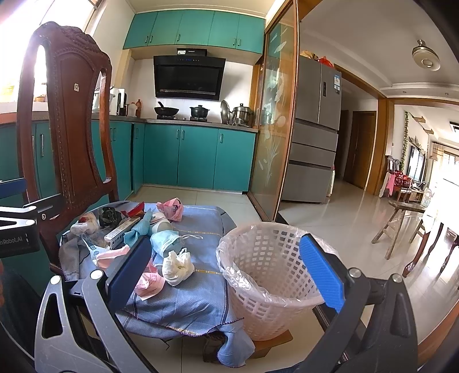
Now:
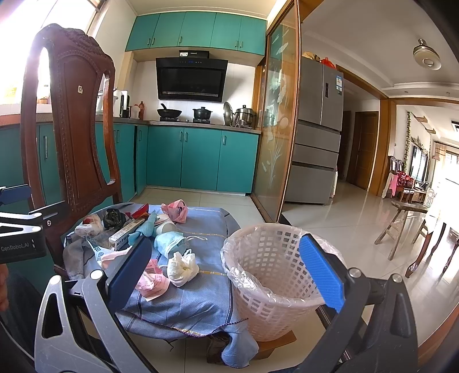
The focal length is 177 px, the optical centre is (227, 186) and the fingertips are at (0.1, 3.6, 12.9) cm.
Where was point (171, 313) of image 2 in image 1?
[166, 312]
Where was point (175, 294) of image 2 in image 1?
[170, 293]
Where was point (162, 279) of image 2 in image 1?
[157, 278]
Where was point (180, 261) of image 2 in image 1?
[175, 260]
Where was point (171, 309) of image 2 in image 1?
[166, 308]
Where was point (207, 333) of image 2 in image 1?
[202, 333]
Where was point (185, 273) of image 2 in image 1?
[180, 272]
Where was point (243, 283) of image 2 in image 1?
[239, 283]
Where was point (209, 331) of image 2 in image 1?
[205, 331]
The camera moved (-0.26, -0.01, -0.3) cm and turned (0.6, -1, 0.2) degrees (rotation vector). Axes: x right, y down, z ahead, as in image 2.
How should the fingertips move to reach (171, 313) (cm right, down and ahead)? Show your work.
In image 1: (166, 312)
Lens distortion: too large to triangulate
Depth by eye ≈ 23.9 cm
Right of the camera ≈ -9.8 cm
Down from the camera ≈ 22.2 cm
From the fingertips = (right, down, depth) - fingertips = (-9.8, 22.2, 23.9) - (0.1, 3.6, 12.9) = (-9.9, 18.6, 11.0) cm
If I closed now, would that point be between the fingertips? no
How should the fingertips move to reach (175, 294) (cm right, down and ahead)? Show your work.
In image 1: (170, 293)
Lens distortion: too large to triangulate
Depth by eye ≈ 26.5 cm
Right of the camera ≈ -9.2 cm
Down from the camera ≈ 19.4 cm
From the fingertips = (right, down, depth) - fingertips = (-9.2, 19.4, 26.5) - (0.1, 3.6, 12.9) = (-9.3, 15.8, 13.6) cm
If I closed now, would that point be between the fingertips? no
